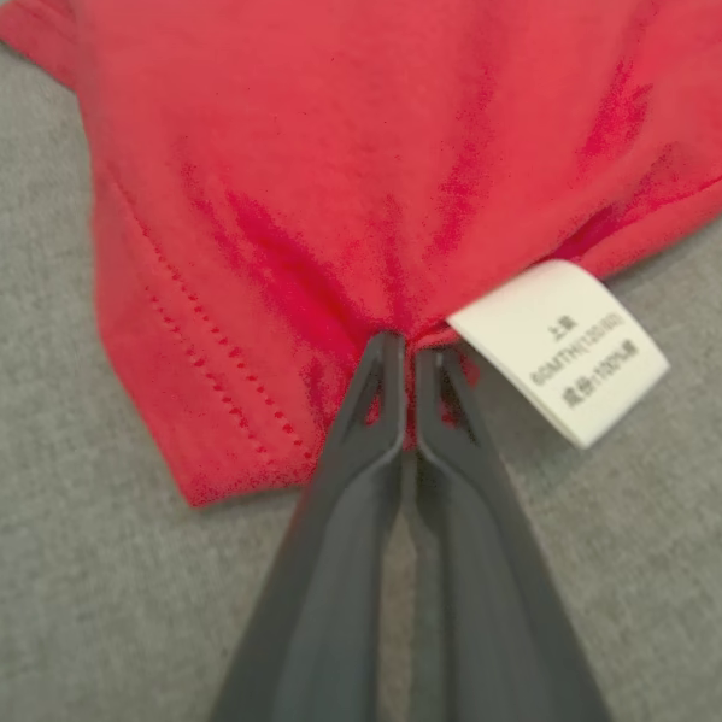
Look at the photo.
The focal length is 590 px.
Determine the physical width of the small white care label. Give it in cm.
2.8 cm
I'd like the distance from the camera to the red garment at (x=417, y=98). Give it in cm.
12.7 cm
